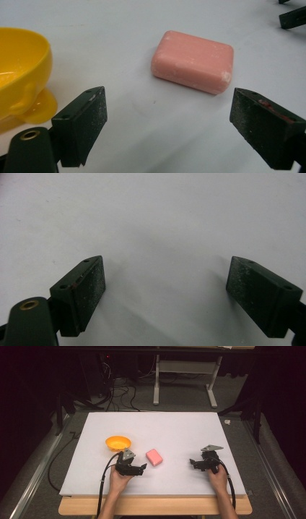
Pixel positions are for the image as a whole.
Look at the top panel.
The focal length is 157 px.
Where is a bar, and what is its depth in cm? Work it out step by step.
Pixel: (193, 60)
Opposite edges: (155, 49), (232, 73)
Size in pixels = √((232 − 155)² + (73 − 49)²) = 81 px
Actual size ≈ 7.4 cm
Depth = focal length × actual size ÷ size in pixels = 157 × 7.4 ÷ 81 = 14.3 cm
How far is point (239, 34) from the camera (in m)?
0.222
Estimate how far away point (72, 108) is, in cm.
6.9
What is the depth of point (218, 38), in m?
0.215
